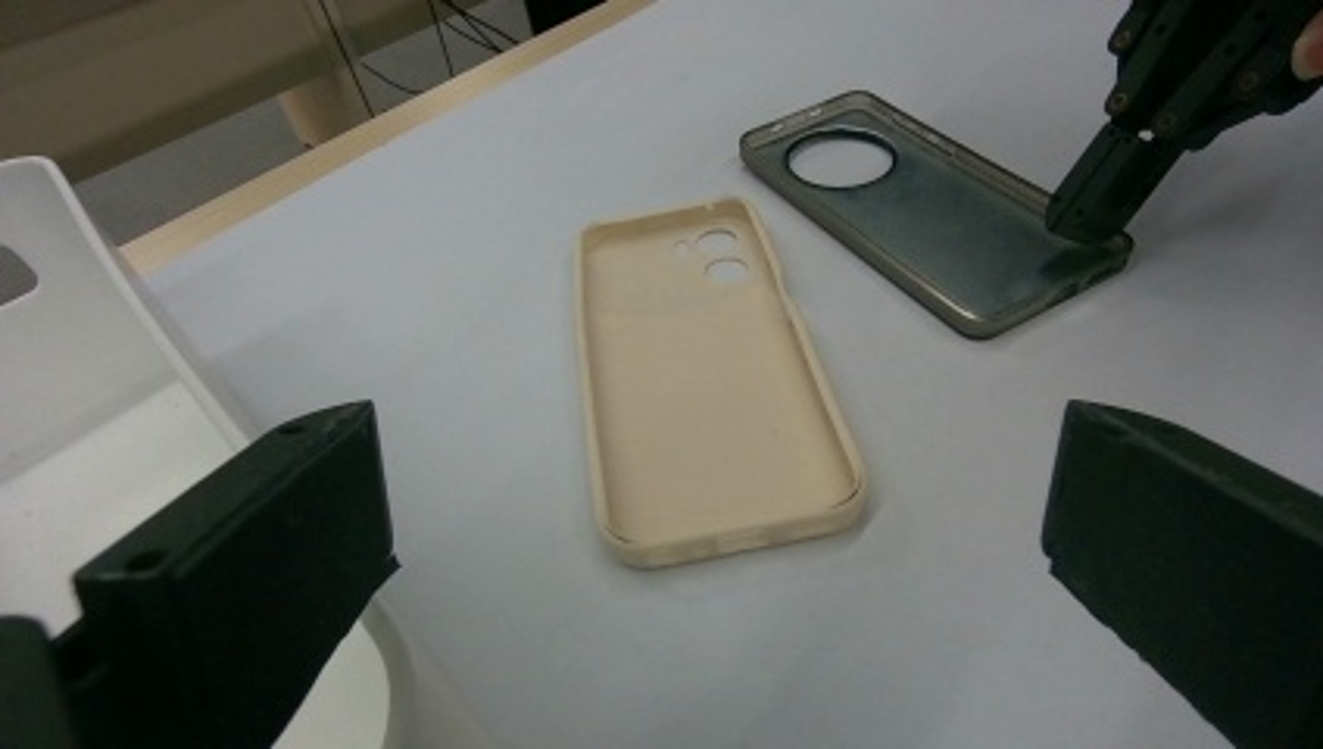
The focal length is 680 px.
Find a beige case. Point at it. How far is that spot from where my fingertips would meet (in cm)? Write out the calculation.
Where the fingertips would meet: pixel (718, 420), depth ~ 11.4 cm
Beige case: pixel (722, 457), depth ~ 22.2 cm
Forward = object depth - fingertip depth = 22.2 - 11.4 = 10.8 cm
Right of the fingertips ~ 1.0 cm
Down from the fingertips ~ 1.9 cm
Total distance = sqrt(forward**2 + right**2 + down**2) = sqrt(10.8**2 + 1.0**2 + 1.9**2) = 11.0 cm
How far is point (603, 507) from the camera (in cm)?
20.7
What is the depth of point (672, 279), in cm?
29.0
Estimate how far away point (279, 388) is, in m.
0.274
